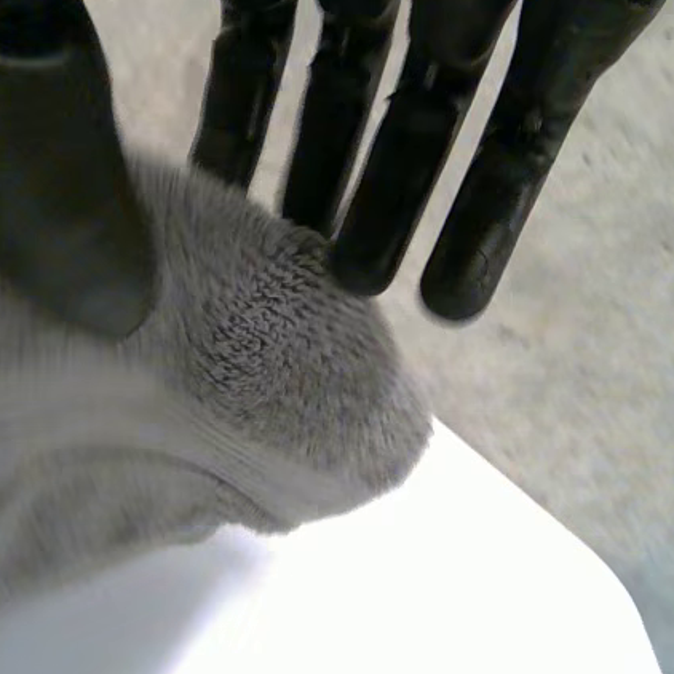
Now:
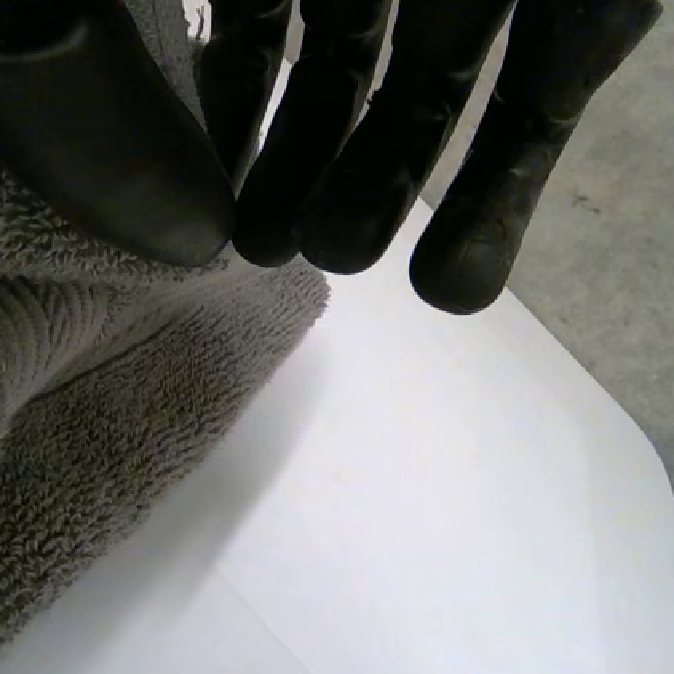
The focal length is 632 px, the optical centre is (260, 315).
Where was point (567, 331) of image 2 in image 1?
[515, 466]
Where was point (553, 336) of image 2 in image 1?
[500, 474]
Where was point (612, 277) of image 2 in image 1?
[551, 408]
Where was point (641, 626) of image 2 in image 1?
out of view
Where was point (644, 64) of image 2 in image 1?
[547, 200]
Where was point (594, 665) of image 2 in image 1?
out of view
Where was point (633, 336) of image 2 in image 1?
[581, 466]
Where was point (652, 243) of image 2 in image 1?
[584, 372]
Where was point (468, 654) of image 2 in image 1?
out of view
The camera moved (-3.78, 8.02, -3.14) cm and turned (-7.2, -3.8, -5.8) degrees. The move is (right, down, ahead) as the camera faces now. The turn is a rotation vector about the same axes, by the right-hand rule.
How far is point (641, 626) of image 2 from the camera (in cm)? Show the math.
Match in image 1: out of view, so can't triangulate
Depth ≈ 33.3 cm
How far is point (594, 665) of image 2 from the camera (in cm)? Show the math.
Match in image 1: out of view, so can't triangulate
Depth ≈ 27.5 cm
